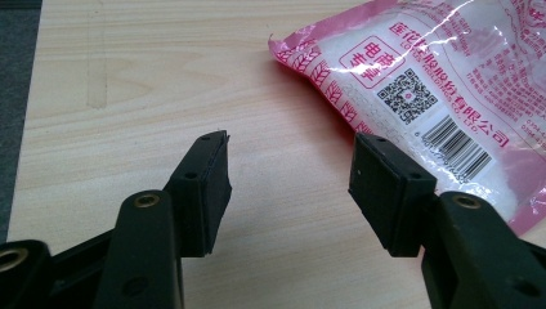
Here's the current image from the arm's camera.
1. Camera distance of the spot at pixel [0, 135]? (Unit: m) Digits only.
0.804
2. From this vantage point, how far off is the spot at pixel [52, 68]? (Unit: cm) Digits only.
15.3
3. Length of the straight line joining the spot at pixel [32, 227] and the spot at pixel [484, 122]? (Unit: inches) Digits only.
8.5
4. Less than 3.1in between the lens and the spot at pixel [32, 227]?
no
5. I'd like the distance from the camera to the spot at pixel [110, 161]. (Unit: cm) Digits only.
13.3
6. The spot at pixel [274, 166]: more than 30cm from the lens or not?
no
